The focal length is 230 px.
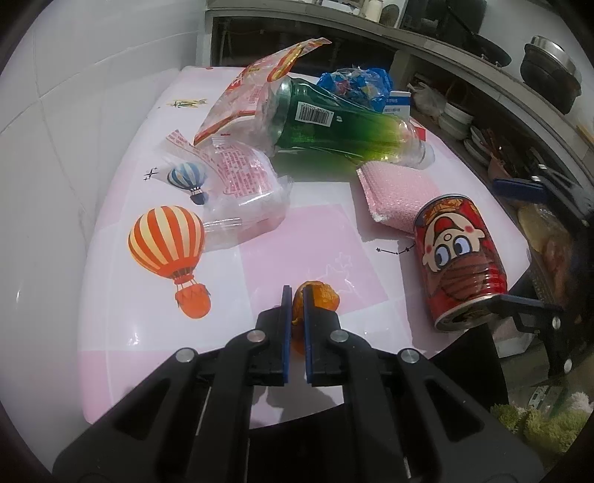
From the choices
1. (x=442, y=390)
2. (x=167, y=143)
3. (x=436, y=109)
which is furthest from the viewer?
(x=436, y=109)

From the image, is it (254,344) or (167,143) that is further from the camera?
(167,143)

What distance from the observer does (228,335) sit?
12.0 centimetres

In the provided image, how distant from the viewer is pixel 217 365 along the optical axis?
6.1cm

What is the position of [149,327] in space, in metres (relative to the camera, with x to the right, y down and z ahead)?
(-0.092, 0.056, 0.111)

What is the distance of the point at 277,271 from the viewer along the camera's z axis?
15.3cm

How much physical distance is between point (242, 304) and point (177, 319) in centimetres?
4.3

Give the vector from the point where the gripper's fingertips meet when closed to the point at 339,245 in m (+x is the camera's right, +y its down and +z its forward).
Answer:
(0.033, -0.028, 0.046)

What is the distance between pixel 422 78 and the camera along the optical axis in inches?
34.09

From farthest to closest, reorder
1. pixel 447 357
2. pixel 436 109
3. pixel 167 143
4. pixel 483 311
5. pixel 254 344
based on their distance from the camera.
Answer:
pixel 436 109
pixel 167 143
pixel 447 357
pixel 483 311
pixel 254 344

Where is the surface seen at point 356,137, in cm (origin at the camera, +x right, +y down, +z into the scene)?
(5.5, -9.4, 19.7)

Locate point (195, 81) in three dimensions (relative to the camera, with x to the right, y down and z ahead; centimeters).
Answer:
(-22.4, -33.5, 37.5)

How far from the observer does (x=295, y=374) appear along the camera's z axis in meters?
0.11

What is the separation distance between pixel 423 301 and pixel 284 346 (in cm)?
13.2

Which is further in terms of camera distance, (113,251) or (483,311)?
(113,251)

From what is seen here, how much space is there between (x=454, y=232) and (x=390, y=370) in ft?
0.37

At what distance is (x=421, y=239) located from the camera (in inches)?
6.20

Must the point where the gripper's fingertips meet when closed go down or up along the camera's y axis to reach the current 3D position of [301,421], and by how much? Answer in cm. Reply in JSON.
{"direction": "down", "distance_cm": 6.8}

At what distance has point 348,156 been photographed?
22.9 centimetres

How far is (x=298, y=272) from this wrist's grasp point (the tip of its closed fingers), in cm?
2.7

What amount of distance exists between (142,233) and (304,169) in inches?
6.51

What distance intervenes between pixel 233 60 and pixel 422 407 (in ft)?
5.73

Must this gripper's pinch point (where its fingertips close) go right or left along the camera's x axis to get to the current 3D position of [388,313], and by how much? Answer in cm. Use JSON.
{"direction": "right", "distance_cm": 6.4}

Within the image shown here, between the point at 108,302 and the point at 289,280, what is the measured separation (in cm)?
13.1

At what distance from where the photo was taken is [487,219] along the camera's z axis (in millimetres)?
259

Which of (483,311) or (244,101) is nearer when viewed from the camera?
(483,311)

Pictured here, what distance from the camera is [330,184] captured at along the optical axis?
0.731ft
